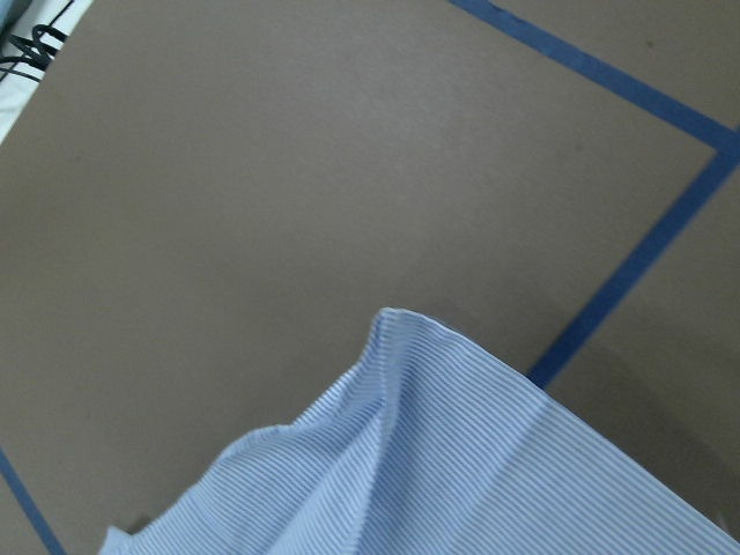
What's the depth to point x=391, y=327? 253 mm
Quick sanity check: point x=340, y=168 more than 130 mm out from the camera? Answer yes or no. Yes
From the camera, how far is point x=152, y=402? 318 mm
